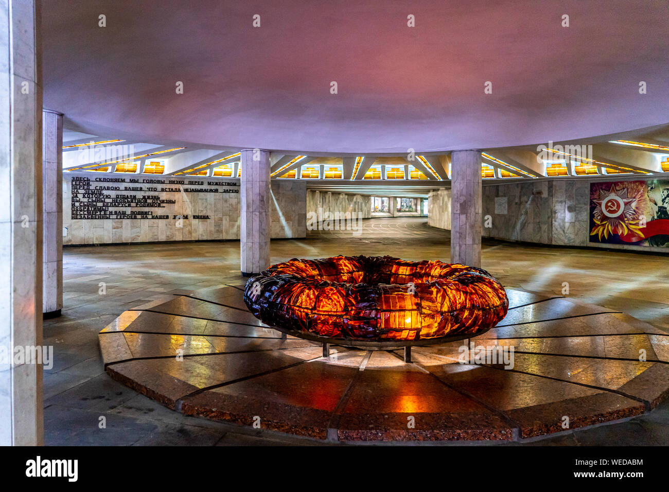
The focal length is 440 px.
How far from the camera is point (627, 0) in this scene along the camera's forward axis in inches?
198

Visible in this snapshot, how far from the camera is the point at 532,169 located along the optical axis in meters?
20.5

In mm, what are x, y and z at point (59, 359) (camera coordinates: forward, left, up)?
(5918, 3689, -1522)

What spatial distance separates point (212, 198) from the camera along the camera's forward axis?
27.0 metres

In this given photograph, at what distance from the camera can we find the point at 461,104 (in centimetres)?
938

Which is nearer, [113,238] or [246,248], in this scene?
[246,248]

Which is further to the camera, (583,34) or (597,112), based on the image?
(597,112)

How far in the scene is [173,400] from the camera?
174 inches

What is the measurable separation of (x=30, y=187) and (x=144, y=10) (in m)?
3.73

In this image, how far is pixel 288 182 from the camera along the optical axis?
28.5 meters

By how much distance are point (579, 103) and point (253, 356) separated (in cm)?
808

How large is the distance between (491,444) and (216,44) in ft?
20.1

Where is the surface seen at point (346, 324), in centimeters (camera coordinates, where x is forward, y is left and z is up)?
(527, -14, -94)

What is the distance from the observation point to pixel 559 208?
80.8 feet

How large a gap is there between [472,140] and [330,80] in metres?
5.16

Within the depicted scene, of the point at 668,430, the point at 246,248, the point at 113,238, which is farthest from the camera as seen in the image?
the point at 113,238

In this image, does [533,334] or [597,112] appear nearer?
[533,334]

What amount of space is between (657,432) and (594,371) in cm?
129

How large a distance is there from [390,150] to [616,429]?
961 centimetres

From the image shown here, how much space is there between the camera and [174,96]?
8.79m

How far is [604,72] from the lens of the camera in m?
7.29

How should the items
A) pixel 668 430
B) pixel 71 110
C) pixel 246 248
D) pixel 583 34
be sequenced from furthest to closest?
pixel 246 248, pixel 71 110, pixel 583 34, pixel 668 430

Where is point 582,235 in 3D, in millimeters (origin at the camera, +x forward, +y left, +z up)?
(24062, -13513, 547)
